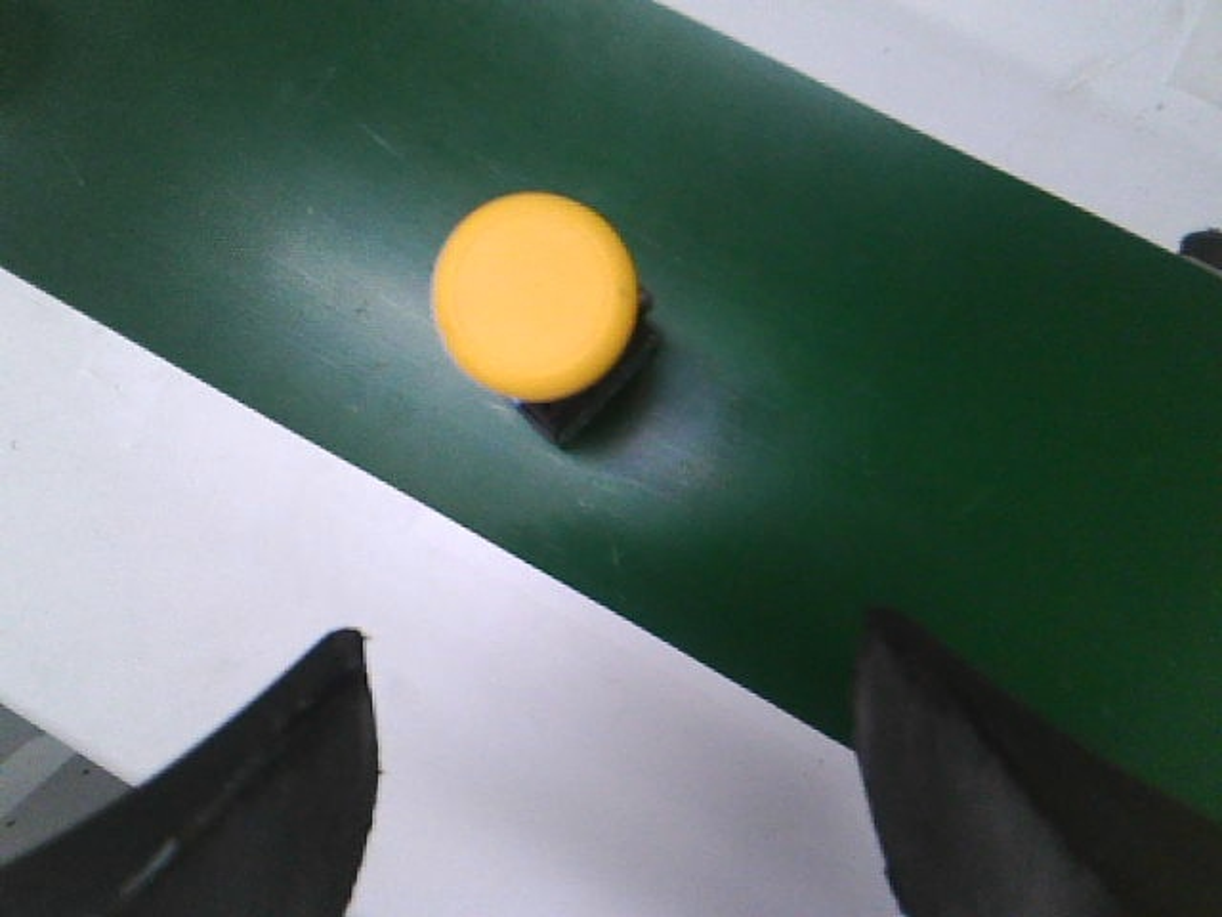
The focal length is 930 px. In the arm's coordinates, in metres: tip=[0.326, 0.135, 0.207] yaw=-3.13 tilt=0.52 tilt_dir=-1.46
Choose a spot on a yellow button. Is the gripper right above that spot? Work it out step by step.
Yellow button: at (531, 276)
Spot straight below the gripper: (646, 640)
Gap right in the picture: about -0.016 m
Gap up in the picture: about 0.067 m
Picture right, in the arm's axes = (cos(yaw), sin(yaw)) = (cos(-3.13), sin(-3.13)) = (-1.000, -0.012)
Picture up, in the arm's axes = (-sin(yaw), cos(yaw)) = (0.012, -1.000)
Move = gap right * picture right + gap up * picture up = -0.016 * (-1.000, -0.012) + 0.067 * (0.012, -1.000) = (0.017, -0.067) m
Goal = tip + move = (0.326, 0.135) + (0.017, -0.067) = (0.343, 0.068) m
Length of the move = sqrt(0.017^2 + (-0.067)^2) = 0.069 m
Lined up (within 0.02 m)? 0.069 >= 0.02, so no
